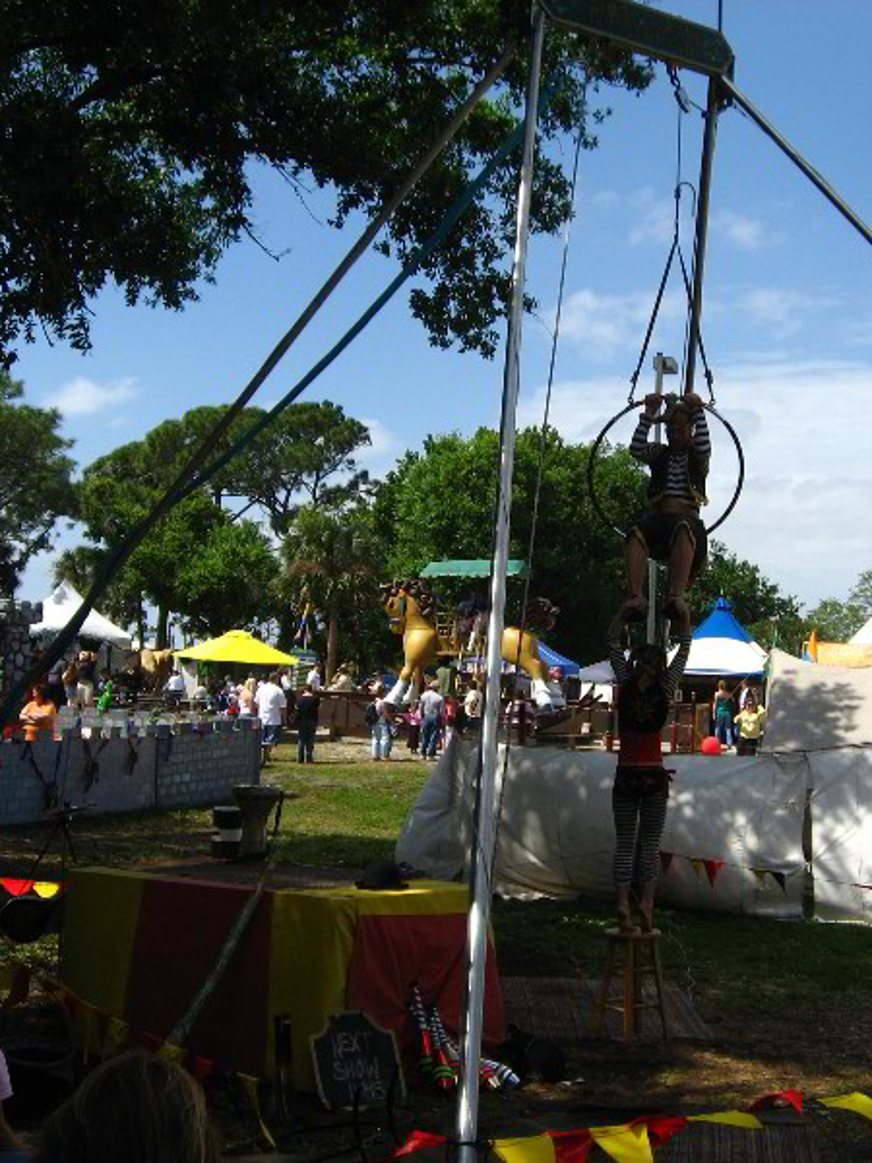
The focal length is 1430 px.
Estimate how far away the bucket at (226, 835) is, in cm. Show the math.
Endpoints: (226, 804), (226, 859)
Real span ≈ 30.3 cm
Span in the image = 859 - 804 = 55 px
Distance = focal length * real span / span in the image = 1430 * 30.3 / 55 = 787.8 cm
